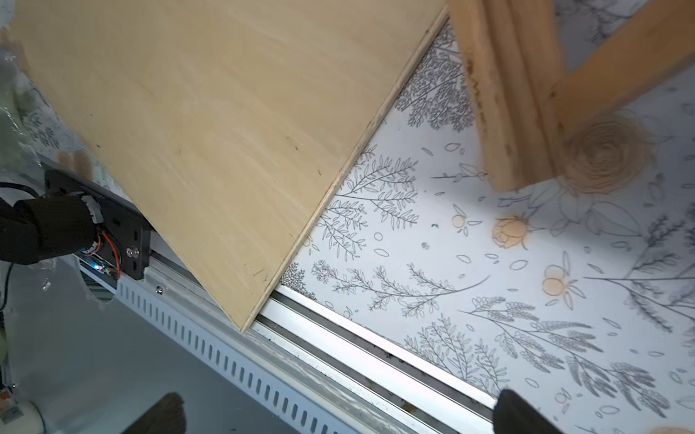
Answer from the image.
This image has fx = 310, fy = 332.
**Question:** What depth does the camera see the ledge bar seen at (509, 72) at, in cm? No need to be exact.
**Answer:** I'd estimate 13 cm.

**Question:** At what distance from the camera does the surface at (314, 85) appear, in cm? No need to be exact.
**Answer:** Estimated at 22 cm.

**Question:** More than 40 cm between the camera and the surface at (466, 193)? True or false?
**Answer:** false

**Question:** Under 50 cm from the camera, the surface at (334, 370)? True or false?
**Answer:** true

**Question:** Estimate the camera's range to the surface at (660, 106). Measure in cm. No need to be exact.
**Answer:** I'd say 16 cm.

